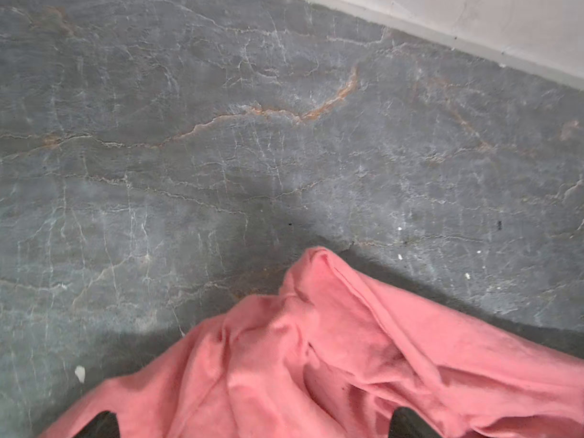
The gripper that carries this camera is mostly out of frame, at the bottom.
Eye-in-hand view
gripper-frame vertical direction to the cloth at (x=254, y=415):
down
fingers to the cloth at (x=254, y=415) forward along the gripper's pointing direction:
6.4 centimeters
